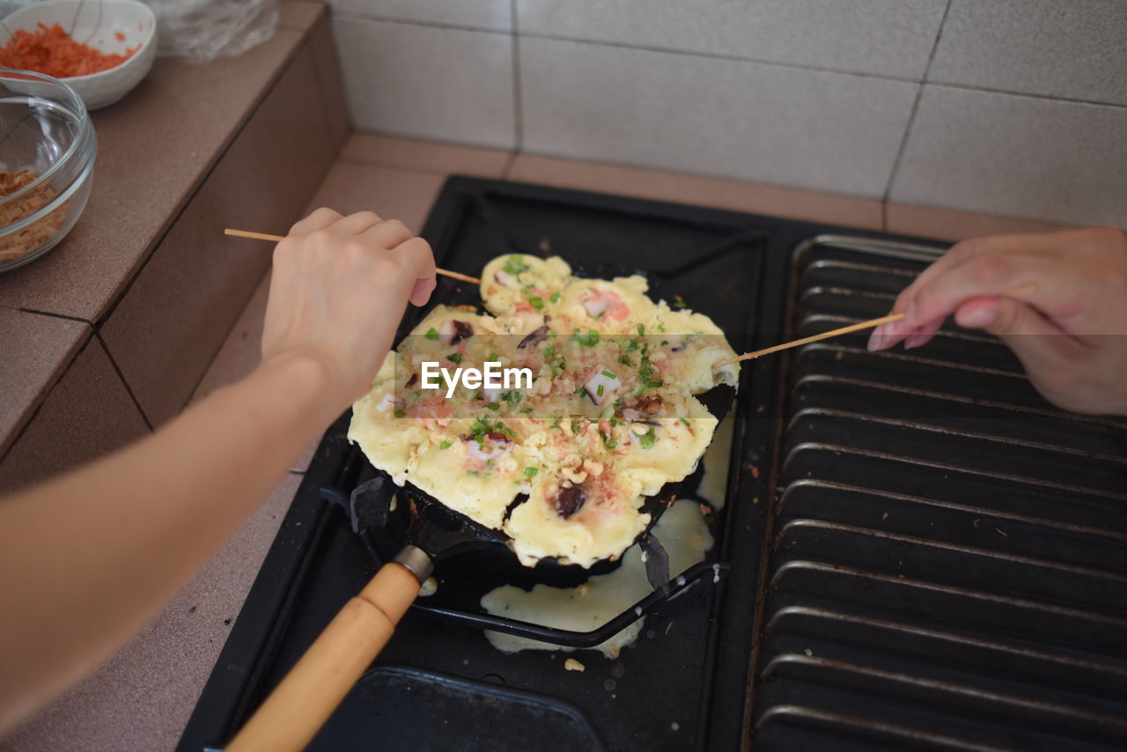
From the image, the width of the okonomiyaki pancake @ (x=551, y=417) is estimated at 21 centimetres.
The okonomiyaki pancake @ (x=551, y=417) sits 57 centimetres from the camera.
